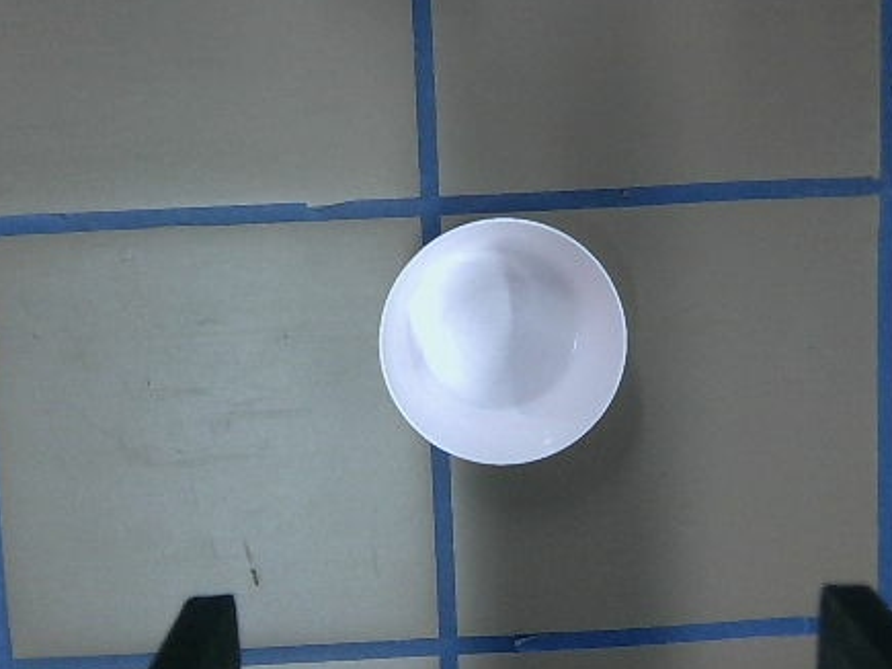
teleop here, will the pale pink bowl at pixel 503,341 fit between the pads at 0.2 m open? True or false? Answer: True
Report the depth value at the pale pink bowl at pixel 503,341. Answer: I'd say 500 mm.
